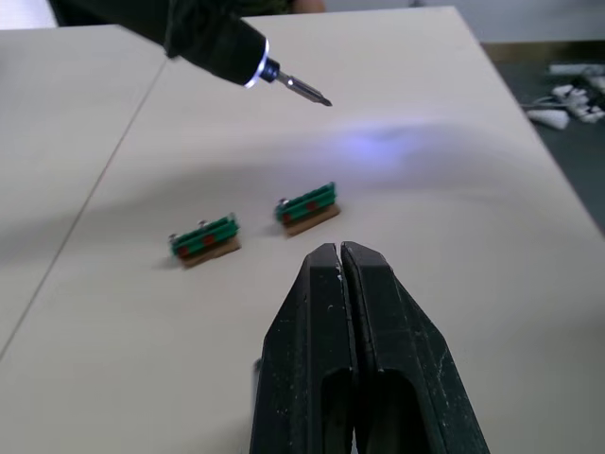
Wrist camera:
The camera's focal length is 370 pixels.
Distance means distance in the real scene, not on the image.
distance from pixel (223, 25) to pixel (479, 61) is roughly 35.0 centimeters
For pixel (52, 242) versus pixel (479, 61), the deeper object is pixel (479, 61).
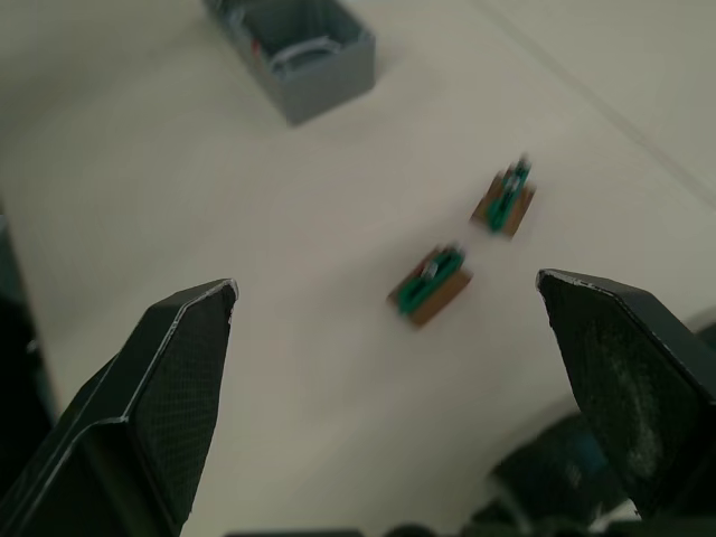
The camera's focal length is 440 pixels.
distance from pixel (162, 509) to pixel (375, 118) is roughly 28.7 centimeters
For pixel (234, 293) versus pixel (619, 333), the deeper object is pixel (234, 293).
